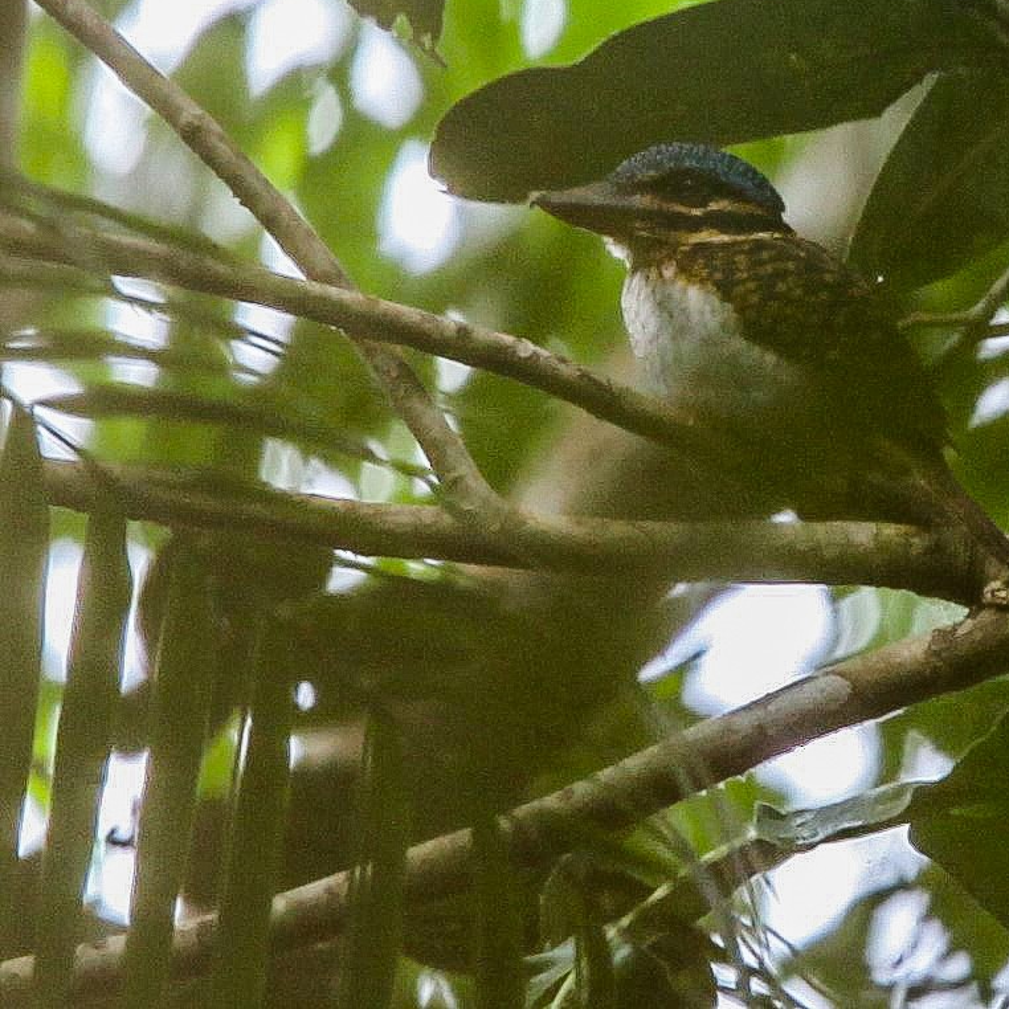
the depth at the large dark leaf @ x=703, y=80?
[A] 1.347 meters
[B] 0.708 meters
[B] 0.708 meters
